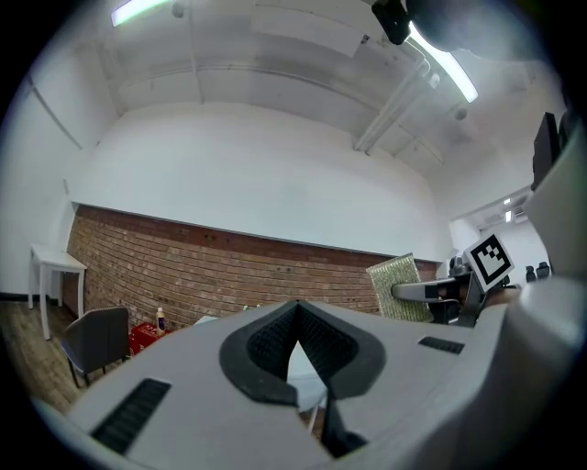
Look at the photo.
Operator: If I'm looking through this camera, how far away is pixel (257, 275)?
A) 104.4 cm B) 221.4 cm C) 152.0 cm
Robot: A) 104.4 cm
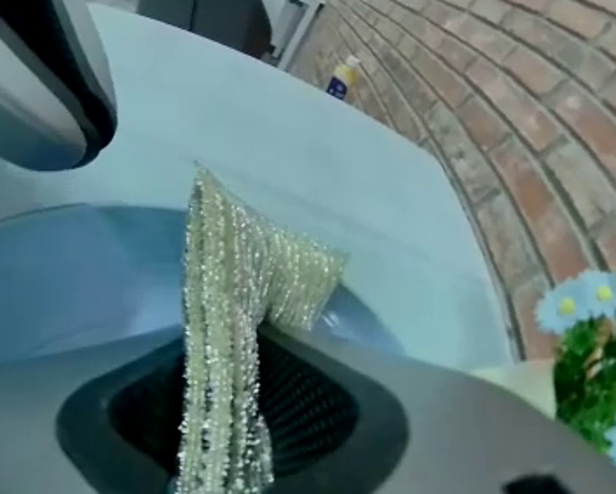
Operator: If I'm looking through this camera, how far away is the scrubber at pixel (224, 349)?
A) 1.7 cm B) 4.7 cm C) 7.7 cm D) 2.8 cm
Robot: C) 7.7 cm
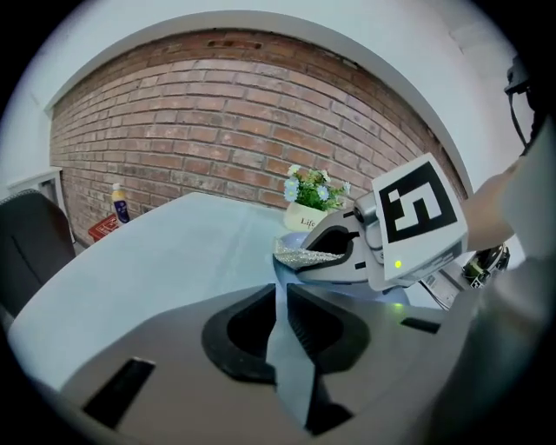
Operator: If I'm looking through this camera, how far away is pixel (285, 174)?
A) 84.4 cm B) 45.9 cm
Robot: B) 45.9 cm
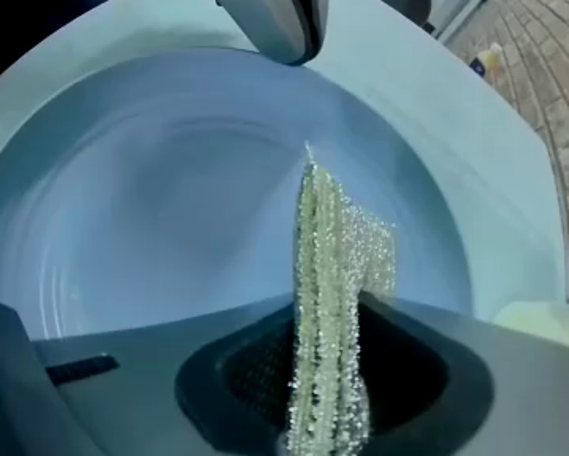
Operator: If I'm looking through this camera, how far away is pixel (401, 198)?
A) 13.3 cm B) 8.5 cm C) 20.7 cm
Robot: A) 13.3 cm
